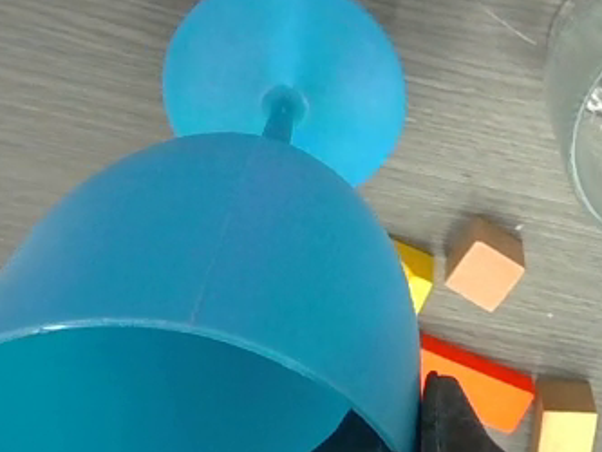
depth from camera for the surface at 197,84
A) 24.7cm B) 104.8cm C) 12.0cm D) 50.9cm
A) 24.7cm
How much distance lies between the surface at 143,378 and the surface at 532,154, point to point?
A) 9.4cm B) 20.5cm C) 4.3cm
B) 20.5cm
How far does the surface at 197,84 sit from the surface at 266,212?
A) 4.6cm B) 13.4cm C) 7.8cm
B) 13.4cm
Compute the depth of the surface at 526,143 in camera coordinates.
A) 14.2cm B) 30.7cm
B) 30.7cm
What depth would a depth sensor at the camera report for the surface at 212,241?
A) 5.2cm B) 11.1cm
B) 11.1cm
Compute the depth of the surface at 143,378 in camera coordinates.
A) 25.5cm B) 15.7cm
B) 15.7cm
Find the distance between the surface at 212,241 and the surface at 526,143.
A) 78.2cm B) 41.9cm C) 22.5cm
C) 22.5cm
